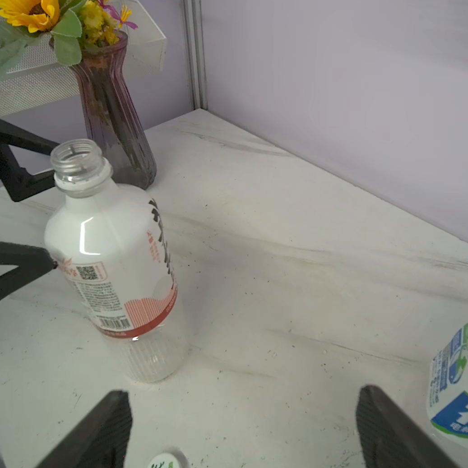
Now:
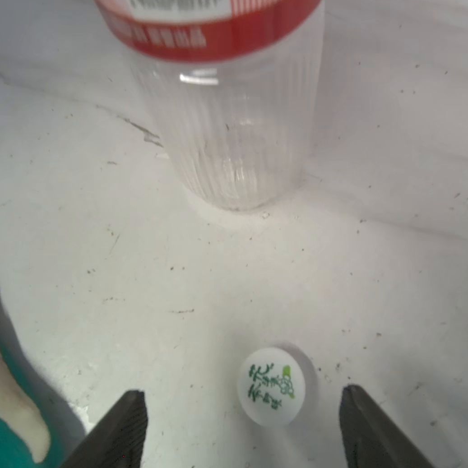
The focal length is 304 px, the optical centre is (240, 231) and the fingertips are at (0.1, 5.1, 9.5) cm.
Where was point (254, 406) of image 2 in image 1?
out of view
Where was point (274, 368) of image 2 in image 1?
[164, 464]
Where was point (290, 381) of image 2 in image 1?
out of view
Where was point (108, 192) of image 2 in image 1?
[75, 368]
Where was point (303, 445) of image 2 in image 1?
out of view
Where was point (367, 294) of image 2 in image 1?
[220, 415]
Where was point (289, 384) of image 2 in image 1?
out of view
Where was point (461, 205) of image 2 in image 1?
[270, 357]
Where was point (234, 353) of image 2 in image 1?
[144, 460]
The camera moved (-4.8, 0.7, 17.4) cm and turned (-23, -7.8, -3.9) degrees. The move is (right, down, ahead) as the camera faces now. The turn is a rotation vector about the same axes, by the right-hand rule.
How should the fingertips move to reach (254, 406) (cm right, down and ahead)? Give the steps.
Same point in image 1: out of view, so can't triangulate
Depth by eye ≈ 12.9 cm
Right of the camera ≈ 0.6 cm
Down from the camera ≈ 6.9 cm
From the fingertips = (right, down, depth) - fingertips = (0.6, 6.9, 12.9) - (0.1, 5.1, 9.5) = (0.5, 1.8, 3.4) cm
If I closed now, would that point be between the fingertips? no
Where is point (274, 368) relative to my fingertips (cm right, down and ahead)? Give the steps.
Same point in image 1: (164, 464)
Lens distortion: small
Without the rotation = (164, 464) rotated by (23, 7.8, 3.9) degrees = (208, 303)
Disparity in x = 208 - 274 = -66 px
Pixels from centre = 208 - 240 = -32 px
Depth = (focal length · move right - pixels from centre · move ahead) / disparity = (304 · (-4.8) - (-32) · 17.4) / (-66) = (-1459.2 - (-556.8)) / (-66) = -902.4 / (-66) = 13.7 cm
Right of the camera ≈ 1.5 cm
Down from the camera ≈ 5.8 cm
From the fingertips = (right, down, depth) - fingertips = (1.5, 5.8, 13.7) - (0.1, 5.1, 9.5) = (1.4, 0.7, 4.2) cm
If I closed now, would that point be between the fingertips? no
